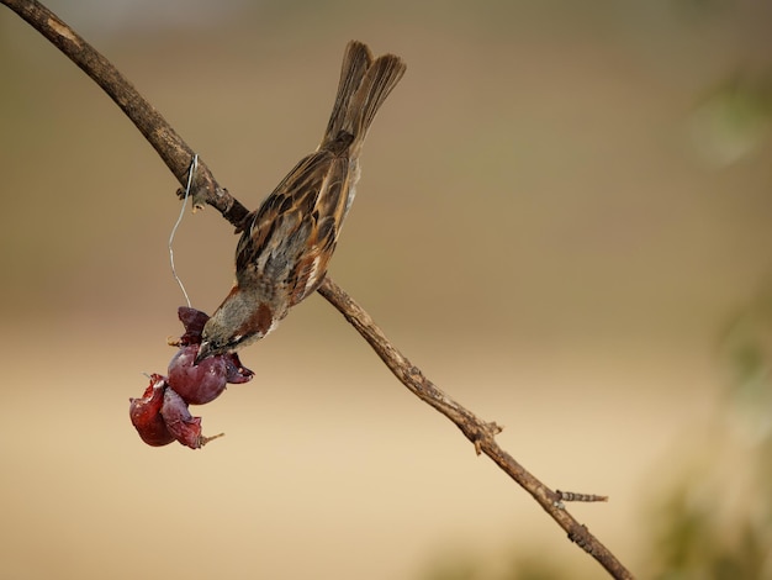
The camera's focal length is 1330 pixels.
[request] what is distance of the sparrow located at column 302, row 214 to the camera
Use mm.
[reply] About 616 millimeters.
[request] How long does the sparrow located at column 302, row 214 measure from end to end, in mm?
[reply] About 156 millimeters.
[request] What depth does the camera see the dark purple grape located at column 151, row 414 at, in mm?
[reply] About 526 millimeters.
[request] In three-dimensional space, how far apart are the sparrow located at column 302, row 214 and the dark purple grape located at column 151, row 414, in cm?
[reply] About 13.5 centimeters.
